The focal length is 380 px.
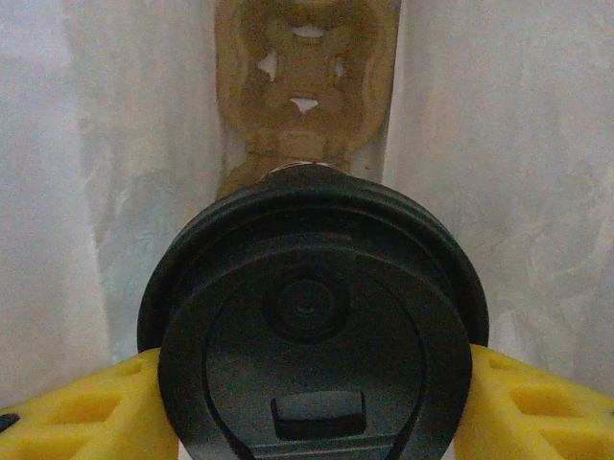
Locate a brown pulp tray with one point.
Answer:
[305,86]

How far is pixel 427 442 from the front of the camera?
0.083m

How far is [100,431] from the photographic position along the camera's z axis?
60 mm

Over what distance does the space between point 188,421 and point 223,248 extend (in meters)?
0.038

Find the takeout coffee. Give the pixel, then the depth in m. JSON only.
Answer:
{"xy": [309, 316], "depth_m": 0.076}

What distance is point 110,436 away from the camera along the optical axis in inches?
2.43

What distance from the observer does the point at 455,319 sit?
0.075m

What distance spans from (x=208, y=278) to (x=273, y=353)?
0.071 feet

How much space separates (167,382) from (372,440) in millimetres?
48

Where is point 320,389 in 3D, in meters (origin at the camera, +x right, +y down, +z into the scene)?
(0.003, 0.035, 0.081)

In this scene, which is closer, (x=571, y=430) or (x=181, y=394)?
(x=571, y=430)

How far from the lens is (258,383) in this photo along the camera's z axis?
0.081 meters

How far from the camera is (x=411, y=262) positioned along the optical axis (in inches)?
2.97

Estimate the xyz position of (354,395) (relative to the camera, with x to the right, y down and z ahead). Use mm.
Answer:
(10, 36, 82)

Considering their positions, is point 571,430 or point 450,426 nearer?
point 571,430

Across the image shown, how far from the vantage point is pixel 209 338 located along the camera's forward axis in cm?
7.7

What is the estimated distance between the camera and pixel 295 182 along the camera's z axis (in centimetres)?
7.8

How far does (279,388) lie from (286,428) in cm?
1.1
